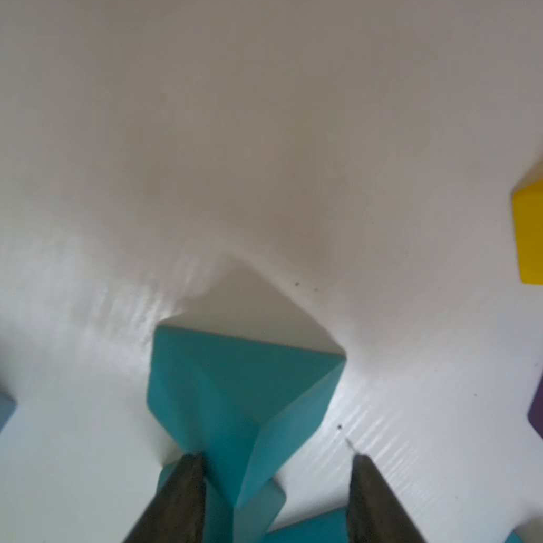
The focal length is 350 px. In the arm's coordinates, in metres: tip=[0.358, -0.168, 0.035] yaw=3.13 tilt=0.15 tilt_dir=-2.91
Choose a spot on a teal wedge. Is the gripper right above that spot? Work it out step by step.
Teal wedge: at (236, 386)
Where the gripper would land: (276, 473)
Offset right in the image ≈ -0.009 m
Offset up in the image ≈ 0.025 m
Image right, in the arm's axes = (cos(yaw), sin(yaw)) = (cos(3.13), sin(3.13)) = (-1.000, 0.012)
Image up, in the arm's axes = (-sin(yaw), cos(yaw)) = (-0.012, -1.000)
Move = offset right · image right + offset up · image up = -0.009 · (-1.000, 0.012) + 0.025 · (-0.012, -1.000) = (0.009, -0.025) m
Target = tip + move = (0.358, -0.168) + (0.009, -0.025) = (0.367, -0.193) m
Distance to move = √(0.009² + (-0.025)²) = 0.027 m
Lined up (within 0.02 m)? 0.027 ≥ 0.02, so no
